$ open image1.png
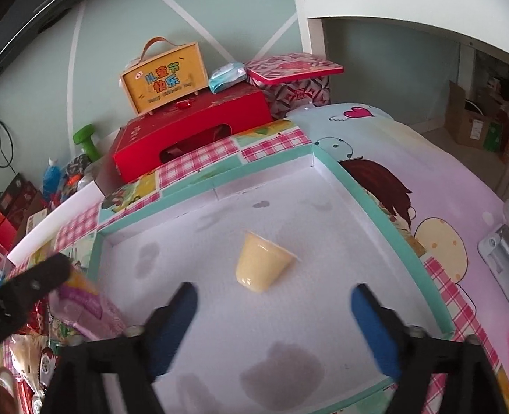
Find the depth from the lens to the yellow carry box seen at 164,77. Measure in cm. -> 46.2 cm
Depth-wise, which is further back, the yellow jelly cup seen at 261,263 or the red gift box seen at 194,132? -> The red gift box
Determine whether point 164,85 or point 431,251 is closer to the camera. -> Point 431,251
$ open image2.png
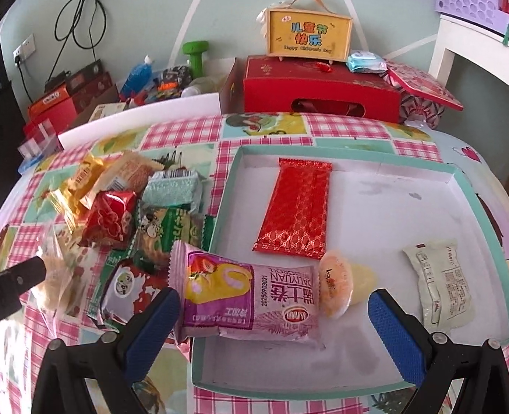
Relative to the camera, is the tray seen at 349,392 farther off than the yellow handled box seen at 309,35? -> No
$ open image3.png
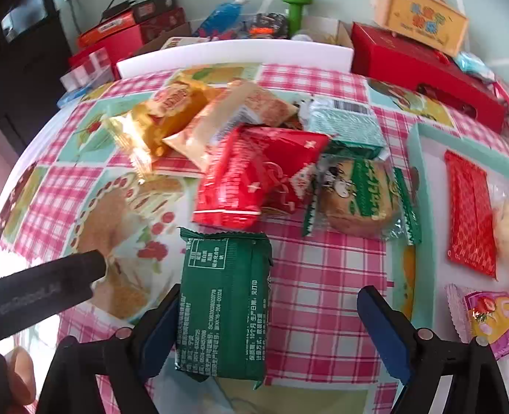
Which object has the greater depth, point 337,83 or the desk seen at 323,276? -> Point 337,83
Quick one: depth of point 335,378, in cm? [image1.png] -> 11.1 cm
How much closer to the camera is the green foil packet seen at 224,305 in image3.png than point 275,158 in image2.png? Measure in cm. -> 16.2 cm
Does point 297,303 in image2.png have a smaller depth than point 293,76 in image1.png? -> Yes
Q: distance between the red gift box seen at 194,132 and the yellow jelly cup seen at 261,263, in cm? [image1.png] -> 34.3 cm
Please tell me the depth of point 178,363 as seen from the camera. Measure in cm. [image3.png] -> 7.9 cm
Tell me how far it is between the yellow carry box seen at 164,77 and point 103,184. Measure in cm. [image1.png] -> 29.4 cm
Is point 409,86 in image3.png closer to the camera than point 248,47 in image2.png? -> Yes
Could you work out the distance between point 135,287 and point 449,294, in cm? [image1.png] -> 29.2 cm
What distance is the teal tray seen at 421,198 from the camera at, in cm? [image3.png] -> 12.5 cm
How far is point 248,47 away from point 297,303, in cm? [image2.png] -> 65.0 cm
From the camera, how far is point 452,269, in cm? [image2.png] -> 13.8 cm
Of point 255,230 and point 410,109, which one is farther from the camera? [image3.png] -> Point 410,109
